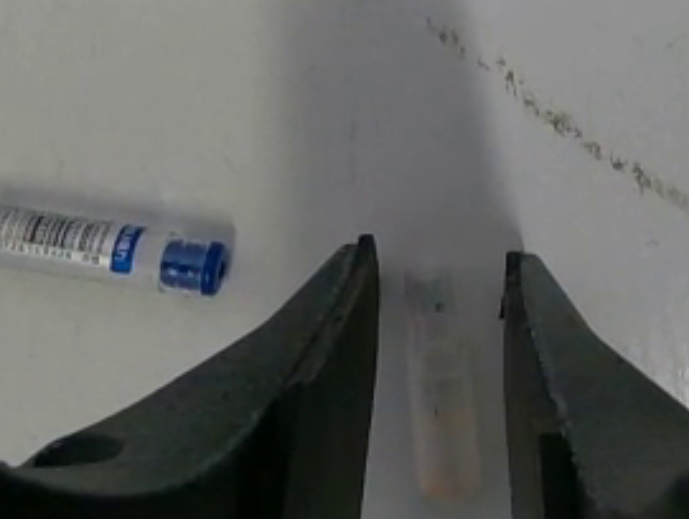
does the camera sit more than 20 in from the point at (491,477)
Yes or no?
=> no
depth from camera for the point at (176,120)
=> Its depth is about 6.1 in.
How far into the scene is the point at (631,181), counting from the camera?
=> Roughly 5.8 in from the viewpoint.
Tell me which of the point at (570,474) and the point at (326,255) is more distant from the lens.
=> The point at (326,255) is further.
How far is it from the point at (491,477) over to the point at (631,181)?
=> 2.0 in
